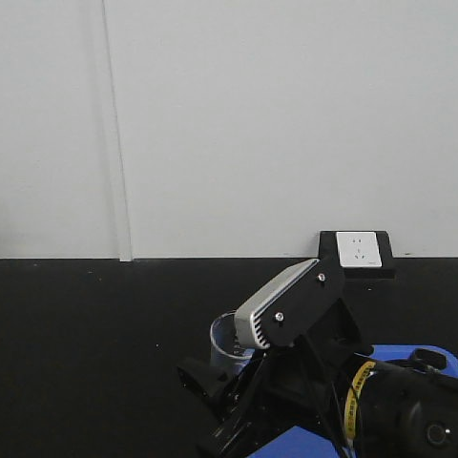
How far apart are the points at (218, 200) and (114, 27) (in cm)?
39.2
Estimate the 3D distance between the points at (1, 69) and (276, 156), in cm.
55.7
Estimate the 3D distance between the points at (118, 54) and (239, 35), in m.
0.229
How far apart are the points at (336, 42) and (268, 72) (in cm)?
13.7
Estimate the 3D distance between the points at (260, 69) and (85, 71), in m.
0.336
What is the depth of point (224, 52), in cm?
88.4
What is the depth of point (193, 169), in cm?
98.3
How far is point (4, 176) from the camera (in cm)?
99.1
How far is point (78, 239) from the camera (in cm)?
104.9
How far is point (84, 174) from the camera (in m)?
0.986
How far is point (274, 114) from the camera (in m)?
0.935
